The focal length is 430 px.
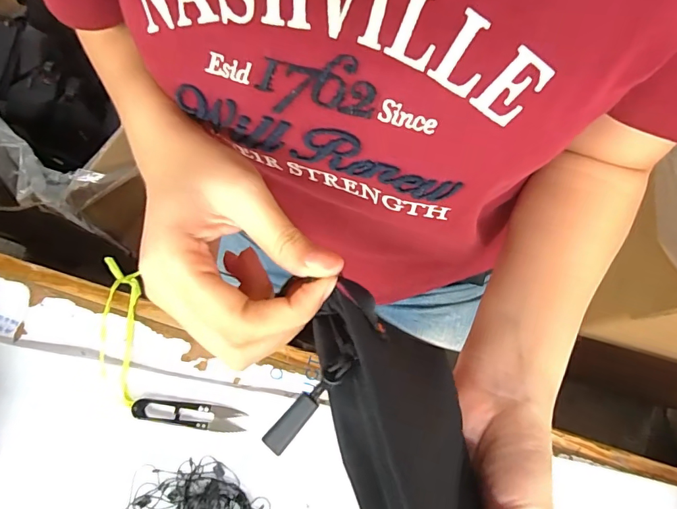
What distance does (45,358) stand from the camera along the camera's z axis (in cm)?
41.8

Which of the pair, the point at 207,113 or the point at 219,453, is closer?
the point at 207,113

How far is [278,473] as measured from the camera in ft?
1.27

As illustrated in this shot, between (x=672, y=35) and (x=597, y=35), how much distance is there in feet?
0.09

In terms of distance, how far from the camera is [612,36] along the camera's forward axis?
156mm

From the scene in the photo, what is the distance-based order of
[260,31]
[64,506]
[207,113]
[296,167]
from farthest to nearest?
[64,506], [296,167], [207,113], [260,31]

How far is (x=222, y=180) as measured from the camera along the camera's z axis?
19.0 cm

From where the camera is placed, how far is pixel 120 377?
0.41m

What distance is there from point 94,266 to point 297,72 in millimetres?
938

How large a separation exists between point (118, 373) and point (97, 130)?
2.479ft

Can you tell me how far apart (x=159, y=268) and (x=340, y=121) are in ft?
0.34

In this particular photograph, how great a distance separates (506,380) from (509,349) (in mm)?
19

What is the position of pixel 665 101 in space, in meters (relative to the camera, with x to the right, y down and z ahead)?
(0.172, -0.080, 0.227)

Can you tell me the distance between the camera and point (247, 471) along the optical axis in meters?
0.39

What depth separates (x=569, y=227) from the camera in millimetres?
277

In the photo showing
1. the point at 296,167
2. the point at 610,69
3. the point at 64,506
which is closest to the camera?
the point at 610,69

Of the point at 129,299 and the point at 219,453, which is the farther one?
the point at 129,299

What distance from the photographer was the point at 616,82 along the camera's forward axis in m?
0.17

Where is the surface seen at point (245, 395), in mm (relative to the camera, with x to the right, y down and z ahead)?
(-87, 133, 409)

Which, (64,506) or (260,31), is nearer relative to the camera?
(260,31)

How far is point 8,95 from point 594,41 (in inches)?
44.13

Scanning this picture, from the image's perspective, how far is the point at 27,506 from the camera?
375mm

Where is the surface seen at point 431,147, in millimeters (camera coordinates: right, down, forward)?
(42, -49, 197)
